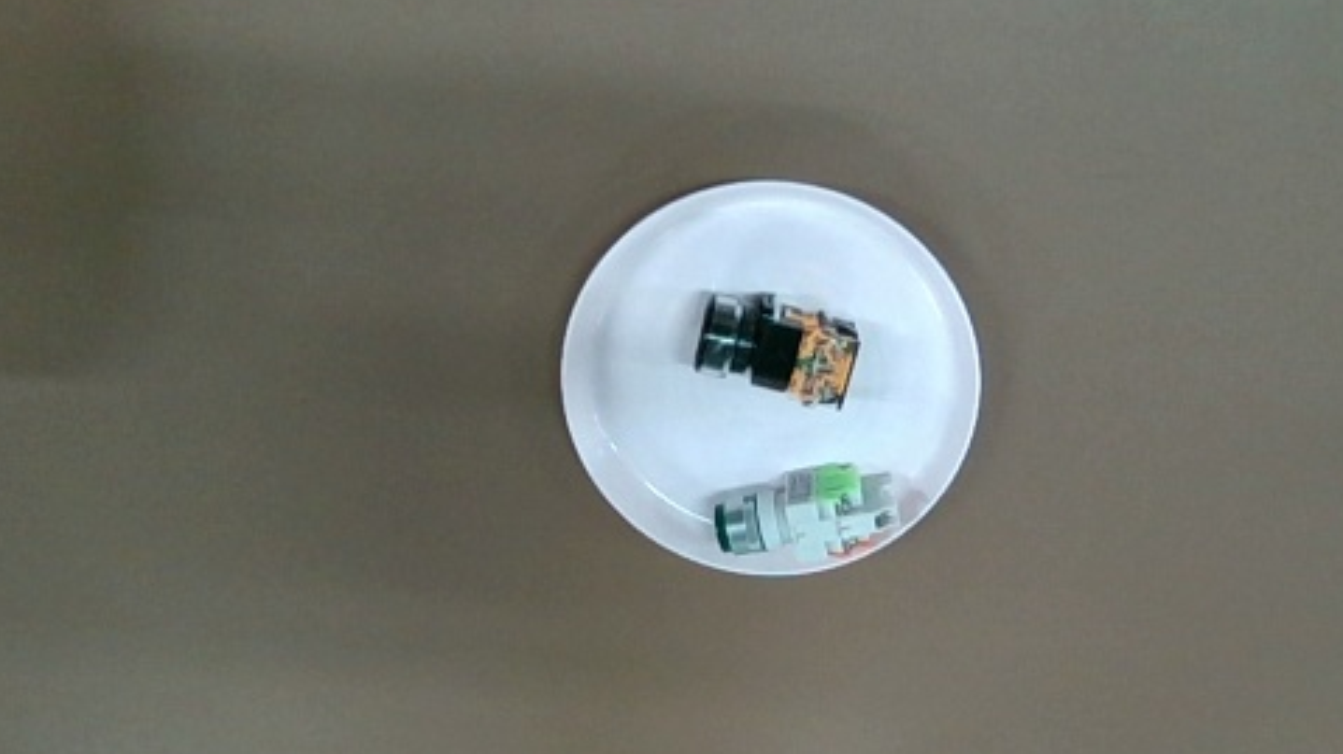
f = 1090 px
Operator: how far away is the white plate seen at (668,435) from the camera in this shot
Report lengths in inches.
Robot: ~19.8 in
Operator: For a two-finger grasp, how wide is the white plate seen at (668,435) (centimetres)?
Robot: ~18.5 cm
